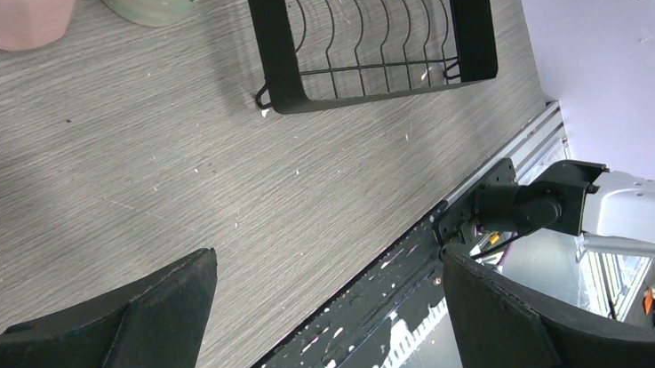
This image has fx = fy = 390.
**Question:** How much does the wrist need to advance for the fingertips to be even with the dish rack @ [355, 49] in mm? Digits only.
**Answer:** 308

**Question:** To get my fingers lined up with the dish rack, which way and how far do I move sideways in mm? Digits only. Use signs: + is right.
**Answer:** 24

